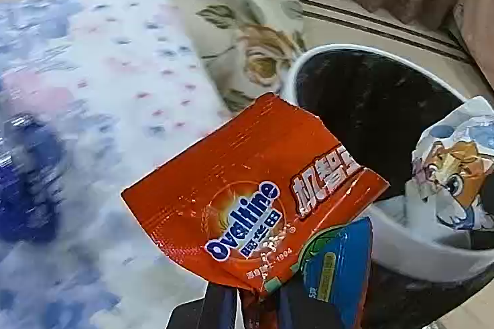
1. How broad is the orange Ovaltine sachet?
About 55 millimetres
